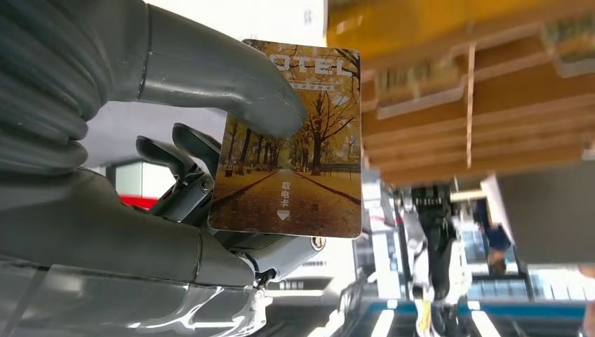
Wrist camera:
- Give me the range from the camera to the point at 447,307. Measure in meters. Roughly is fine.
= 2.02
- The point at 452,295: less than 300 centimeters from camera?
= Yes
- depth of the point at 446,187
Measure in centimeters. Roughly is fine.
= 213
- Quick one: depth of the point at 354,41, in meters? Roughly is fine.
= 0.25
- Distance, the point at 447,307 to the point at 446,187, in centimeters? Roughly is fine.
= 81
